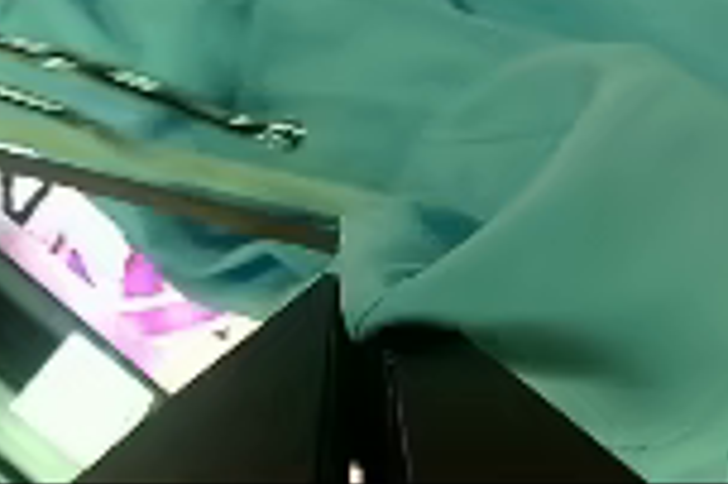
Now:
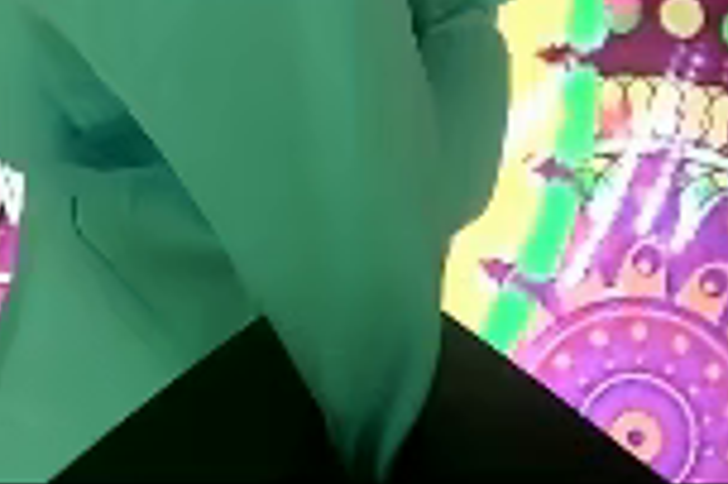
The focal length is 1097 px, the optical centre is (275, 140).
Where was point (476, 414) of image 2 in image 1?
on the gripper
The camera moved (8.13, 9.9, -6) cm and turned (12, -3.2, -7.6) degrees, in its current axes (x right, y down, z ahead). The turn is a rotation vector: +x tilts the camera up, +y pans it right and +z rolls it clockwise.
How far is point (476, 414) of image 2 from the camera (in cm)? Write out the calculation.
Match in image 1: it moves with the camera, so can't triangulate
Depth by eye ≈ 11.6 cm
